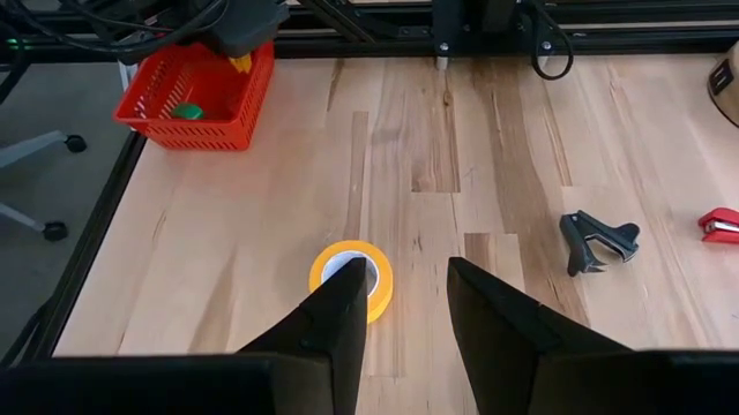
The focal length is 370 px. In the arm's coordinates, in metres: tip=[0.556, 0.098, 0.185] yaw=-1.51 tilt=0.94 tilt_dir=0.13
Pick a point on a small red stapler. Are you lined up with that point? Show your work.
Small red stapler: at (719, 223)
Going straight down, the gripper lands at: (415, 376)
Offset right in the picture ≈ 0.247 m
Offset up in the picture ≈ 0.107 m
Picture right, in the arm's axes = (cos(yaw), sin(yaw)) = (cos(-1.51), sin(-1.51)) = (0.061, -0.998)
Picture up, in the arm's axes = (-sin(yaw), cos(yaw)) = (0.998, 0.061)
Move = offset right · picture right + offset up · picture up = 0.247 · (0.061, -0.998) + 0.107 · (0.998, 0.061) = (0.122, -0.240) m
Target = tip + move = (0.556, 0.098) + (0.122, -0.240) = (0.678, -0.142) m
Distance to move = √(0.122² + (-0.240)²) = 0.269 m
Lined up (within 0.02 m)? 0.269 ≥ 0.02, so no
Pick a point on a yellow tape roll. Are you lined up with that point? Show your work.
Yellow tape roll: at (348, 249)
Going straight down, the gripper lands at: (415, 376)
Offset right in the picture ≈ -0.047 m
Offset up in the picture ≈ 0.086 m
Picture right, in the arm's axes = (cos(yaw), sin(yaw)) = (cos(-1.51), sin(-1.51)) = (0.061, -0.998)
Picture up, in the arm's axes = (-sin(yaw), cos(yaw)) = (0.998, 0.061)
Move = offset right · picture right + offset up · picture up = -0.047 · (0.061, -0.998) + 0.086 · (0.998, 0.061) = (0.083, 0.052) m
Target = tip + move = (0.556, 0.098) + (0.083, 0.052) = (0.639, 0.150) m
Distance to move = √(0.083² + 0.052²) = 0.098 m
Lined up (within 0.02 m)? 0.098 ≥ 0.02, so no
